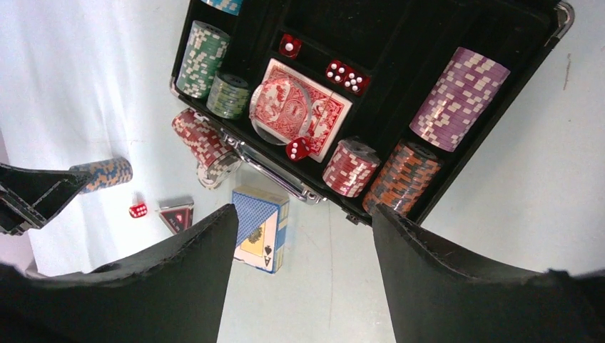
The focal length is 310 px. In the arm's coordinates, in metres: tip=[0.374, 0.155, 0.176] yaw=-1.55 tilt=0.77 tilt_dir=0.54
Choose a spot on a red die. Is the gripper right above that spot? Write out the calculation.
Red die: pixel (137, 210)
Spot straight below the gripper: (369, 161)
Error right in the image ≈ -0.346 m
Error up in the image ≈ -0.105 m
Image right, in the arm's axes = (cos(yaw), sin(yaw)) = (cos(-1.55), sin(-1.55)) = (0.021, -1.000)
Image up, in the arm's axes = (-sin(yaw), cos(yaw)) = (1.000, 0.021)
Move = error right × image right + error up × image up = -0.346 × (0.021, -1.000) + (-0.105) × (1.000, 0.021) = (-0.112, 0.344) m
Goal = tip + move = (0.374, 0.155) + (-0.112, 0.344) = (0.262, 0.499) m
Distance to move = √((-0.112)² + 0.344²) = 0.362 m
Lined up (within 0.02 m)? 0.362 ≥ 0.02, so no
